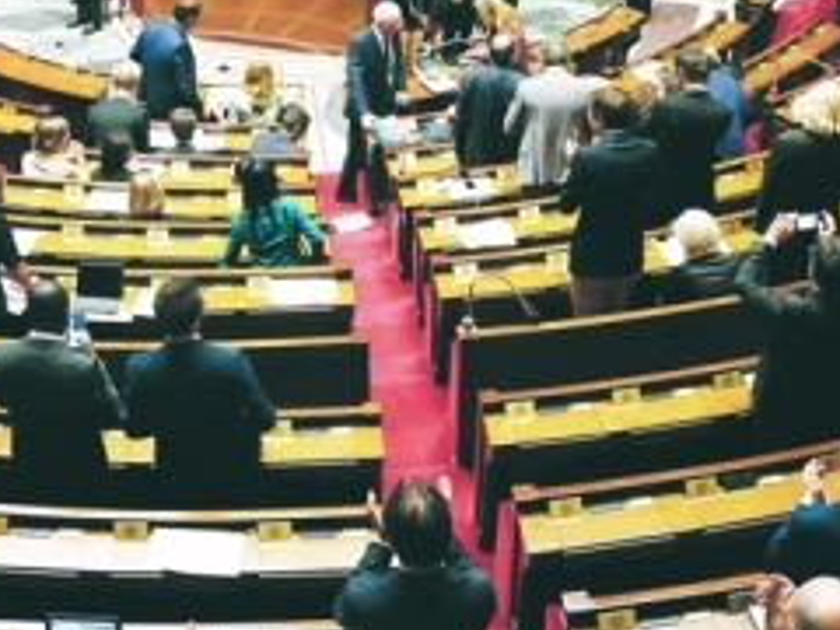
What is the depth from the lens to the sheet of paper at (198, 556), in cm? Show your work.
Edges: (150, 549), (243, 555)
Actual span parallel to the image plane ≈ 28.1 cm
Span in pixels = √((243 − 150)² + (555 − 549)²) = 93 px
Focal length ≈ 1410 px
Distance = focal length × actual span / span in pixels = 1410 × 28.1 / 93 = 426.0 cm
